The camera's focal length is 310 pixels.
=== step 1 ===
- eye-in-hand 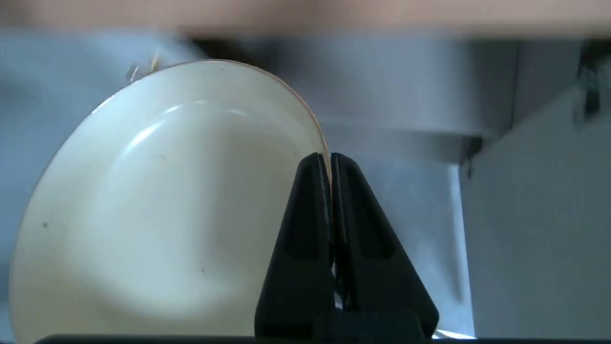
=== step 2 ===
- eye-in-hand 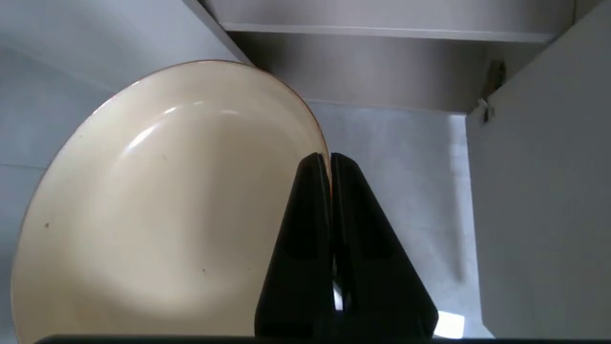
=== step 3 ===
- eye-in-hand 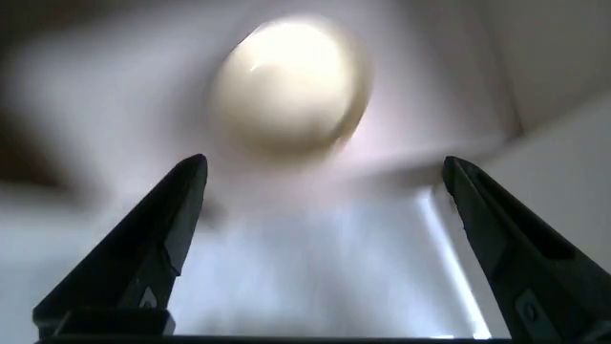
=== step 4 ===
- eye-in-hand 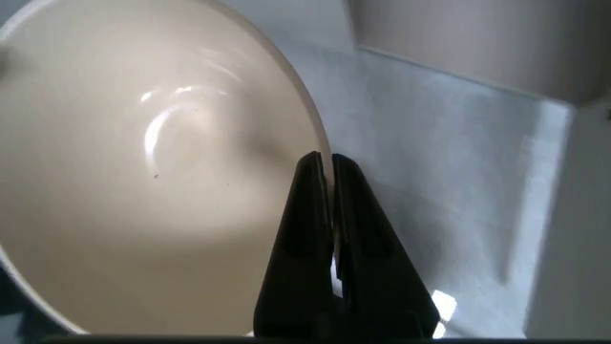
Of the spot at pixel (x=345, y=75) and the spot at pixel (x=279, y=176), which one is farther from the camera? The spot at pixel (x=345, y=75).
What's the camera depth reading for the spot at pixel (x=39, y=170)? 14.8 cm.
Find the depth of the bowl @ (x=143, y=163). 17.3 cm.
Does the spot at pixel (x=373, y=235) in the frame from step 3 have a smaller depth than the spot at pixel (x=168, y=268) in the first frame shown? No.
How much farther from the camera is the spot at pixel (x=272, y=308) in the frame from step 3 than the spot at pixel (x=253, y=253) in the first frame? 50.9 cm.
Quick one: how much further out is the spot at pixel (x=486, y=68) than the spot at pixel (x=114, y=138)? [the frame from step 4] 35.4 cm.
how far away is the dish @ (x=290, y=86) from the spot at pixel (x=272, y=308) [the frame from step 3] 50.9 cm.
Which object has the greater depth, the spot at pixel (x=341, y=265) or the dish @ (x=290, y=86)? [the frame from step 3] The spot at pixel (x=341, y=265).
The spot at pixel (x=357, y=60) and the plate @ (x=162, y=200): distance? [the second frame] 55.0 cm.
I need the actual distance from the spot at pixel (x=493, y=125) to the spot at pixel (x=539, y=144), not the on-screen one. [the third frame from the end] 12.6 cm.
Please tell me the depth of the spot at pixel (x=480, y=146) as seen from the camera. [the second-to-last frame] 27.9 cm.
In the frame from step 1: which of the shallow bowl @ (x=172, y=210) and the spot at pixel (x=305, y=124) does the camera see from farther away The shallow bowl @ (x=172, y=210).
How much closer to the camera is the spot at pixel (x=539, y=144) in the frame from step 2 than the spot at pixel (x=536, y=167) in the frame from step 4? 31.1 cm.
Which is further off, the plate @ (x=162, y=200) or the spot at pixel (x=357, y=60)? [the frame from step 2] The spot at pixel (x=357, y=60).
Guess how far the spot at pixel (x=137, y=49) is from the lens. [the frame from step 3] 35.5 cm.
